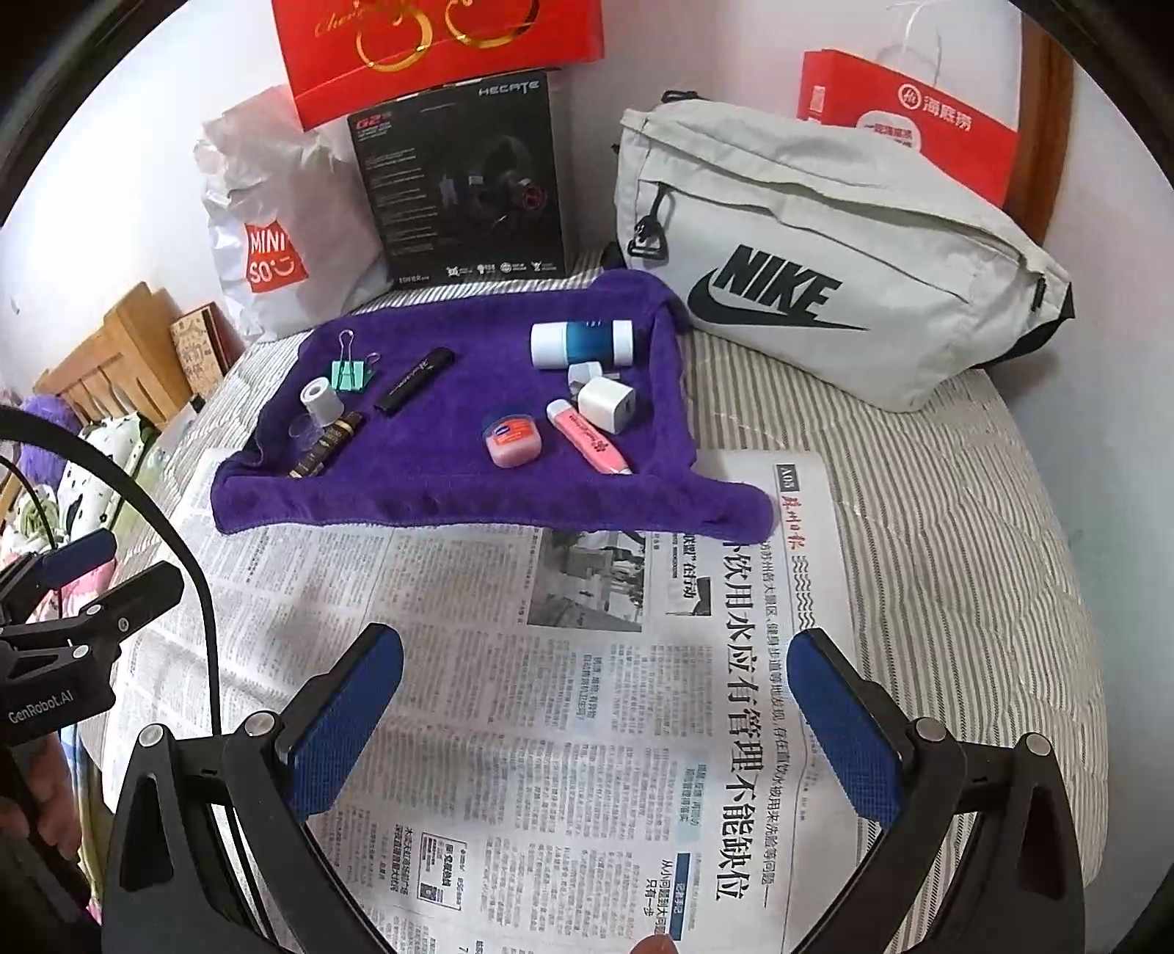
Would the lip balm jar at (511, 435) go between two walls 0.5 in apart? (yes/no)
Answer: no
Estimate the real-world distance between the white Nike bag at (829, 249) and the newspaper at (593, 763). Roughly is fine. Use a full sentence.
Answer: The newspaper at (593, 763) lies at a distance from the white Nike bag at (829, 249) of about 14 in.
